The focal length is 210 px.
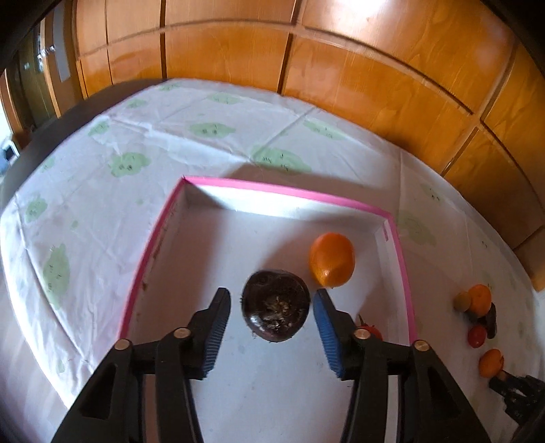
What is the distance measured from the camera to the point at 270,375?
4.47 inches

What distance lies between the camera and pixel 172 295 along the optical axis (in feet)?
0.431

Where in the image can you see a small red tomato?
(371,329)

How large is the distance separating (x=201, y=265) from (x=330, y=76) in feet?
1.289

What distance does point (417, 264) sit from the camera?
18.1 centimetres

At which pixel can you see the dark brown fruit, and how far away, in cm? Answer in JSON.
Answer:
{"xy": [275, 304], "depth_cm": 10.9}

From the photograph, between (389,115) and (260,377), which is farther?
(389,115)

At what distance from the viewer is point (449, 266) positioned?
18.9 cm

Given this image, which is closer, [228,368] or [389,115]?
[228,368]

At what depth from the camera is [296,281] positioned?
0.382ft

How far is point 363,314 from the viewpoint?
0.470ft

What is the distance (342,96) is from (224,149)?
27.3 centimetres

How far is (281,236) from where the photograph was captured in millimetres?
170

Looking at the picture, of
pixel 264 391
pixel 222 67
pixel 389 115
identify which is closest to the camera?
pixel 264 391

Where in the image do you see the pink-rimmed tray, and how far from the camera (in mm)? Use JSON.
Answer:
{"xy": [286, 192], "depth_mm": 164}

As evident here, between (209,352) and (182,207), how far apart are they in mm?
128

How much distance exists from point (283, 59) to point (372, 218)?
36.6 centimetres

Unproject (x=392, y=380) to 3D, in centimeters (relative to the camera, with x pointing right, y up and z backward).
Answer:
(9.2, -10.8, -11.0)

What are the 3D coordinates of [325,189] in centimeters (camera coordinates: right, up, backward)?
(5.8, 5.0, -21.0)

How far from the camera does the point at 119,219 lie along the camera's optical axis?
160 mm
